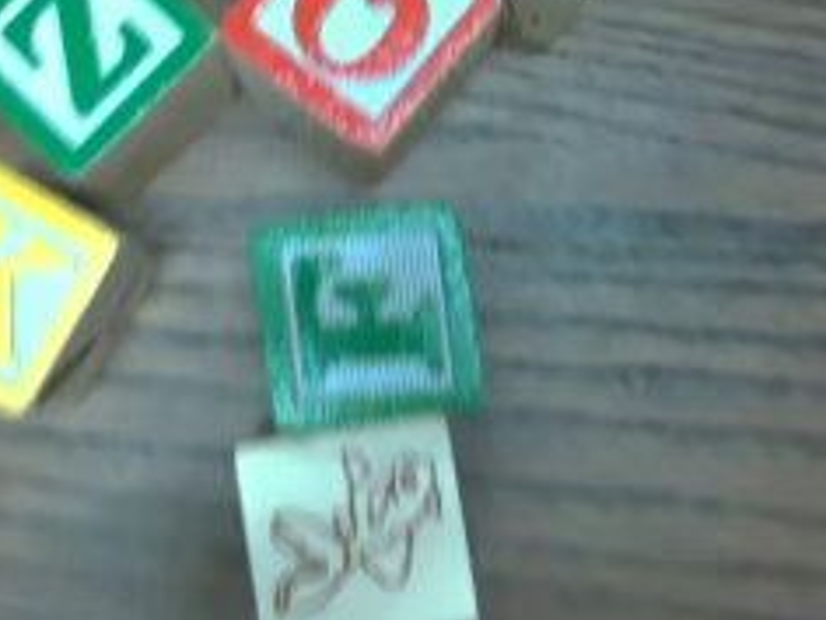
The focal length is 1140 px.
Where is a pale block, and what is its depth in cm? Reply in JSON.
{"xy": [351, 506], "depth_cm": 15.7}
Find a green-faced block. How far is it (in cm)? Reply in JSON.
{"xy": [358, 271], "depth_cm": 15.8}
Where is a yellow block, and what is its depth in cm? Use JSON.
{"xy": [1, 253], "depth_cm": 16.3}
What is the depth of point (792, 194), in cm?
18.2
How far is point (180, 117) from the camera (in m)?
0.175
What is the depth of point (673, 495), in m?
0.182
